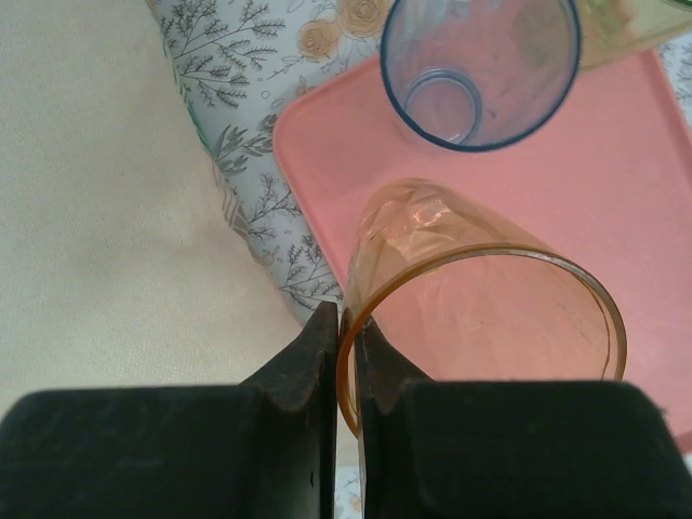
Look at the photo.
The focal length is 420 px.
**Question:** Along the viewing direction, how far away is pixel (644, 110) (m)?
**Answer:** It's about 0.300 m away.

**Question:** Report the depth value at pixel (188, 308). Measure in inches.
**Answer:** The camera is 9.1 in from pixel (188, 308).

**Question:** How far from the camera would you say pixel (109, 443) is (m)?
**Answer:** Somewhere near 0.037 m.

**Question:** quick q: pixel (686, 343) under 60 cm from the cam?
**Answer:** Yes

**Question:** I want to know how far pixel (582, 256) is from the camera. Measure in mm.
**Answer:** Looks like 321 mm.

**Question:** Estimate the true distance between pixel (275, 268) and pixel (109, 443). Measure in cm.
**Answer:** 31.4 cm or so.

